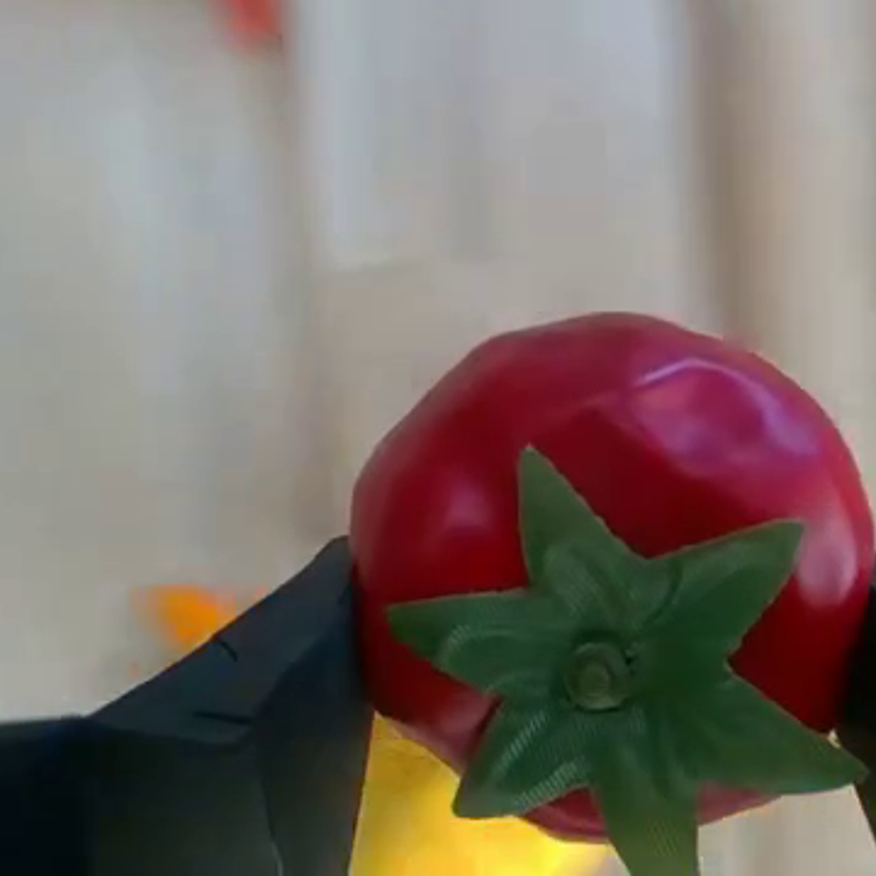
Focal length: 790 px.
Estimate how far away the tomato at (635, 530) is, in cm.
8.5
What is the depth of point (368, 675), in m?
0.086
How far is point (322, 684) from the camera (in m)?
0.073
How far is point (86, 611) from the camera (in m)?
0.181
